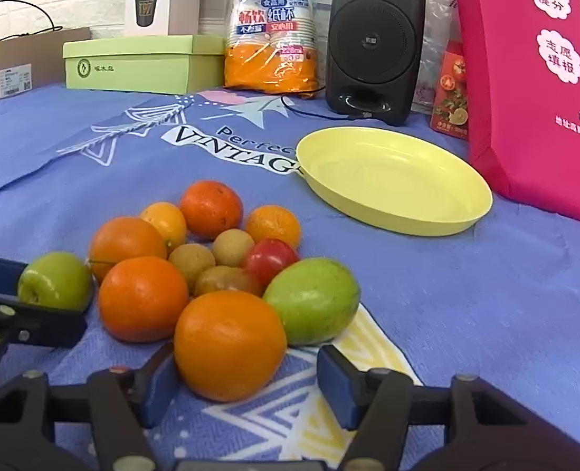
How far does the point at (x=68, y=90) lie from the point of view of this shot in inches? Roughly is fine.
23 inches
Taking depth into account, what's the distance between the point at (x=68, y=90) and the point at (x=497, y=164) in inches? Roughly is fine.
26 inches
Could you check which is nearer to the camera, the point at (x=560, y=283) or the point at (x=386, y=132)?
the point at (x=560, y=283)
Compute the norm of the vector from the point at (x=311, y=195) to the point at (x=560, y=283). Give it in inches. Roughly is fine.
9 inches
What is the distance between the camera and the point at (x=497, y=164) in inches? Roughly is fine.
14 inches
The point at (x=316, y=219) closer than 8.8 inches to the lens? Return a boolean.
false
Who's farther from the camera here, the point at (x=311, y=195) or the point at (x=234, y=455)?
the point at (x=311, y=195)
